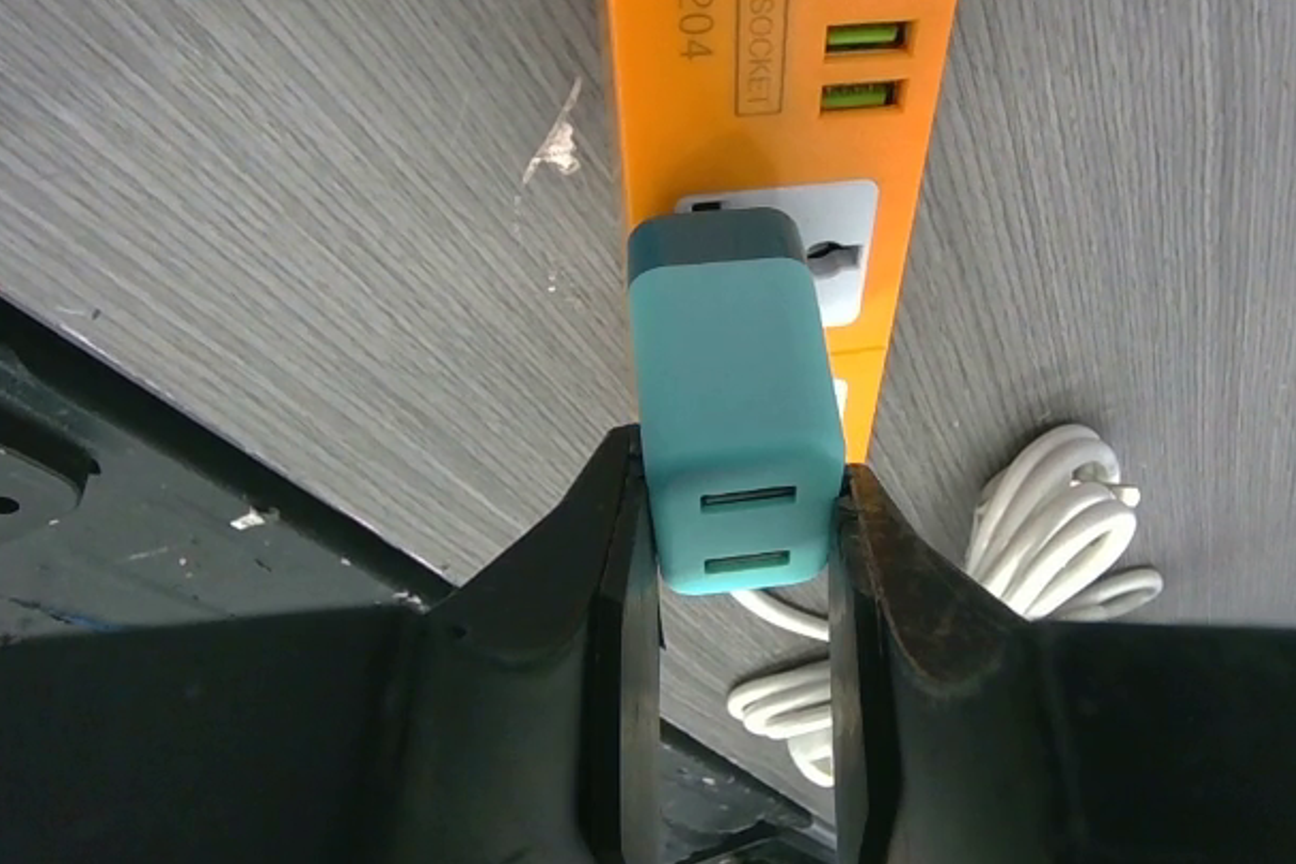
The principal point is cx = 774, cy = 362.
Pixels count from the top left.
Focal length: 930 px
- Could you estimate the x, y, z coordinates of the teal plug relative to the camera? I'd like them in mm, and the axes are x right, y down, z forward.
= (-6, -4, 121)
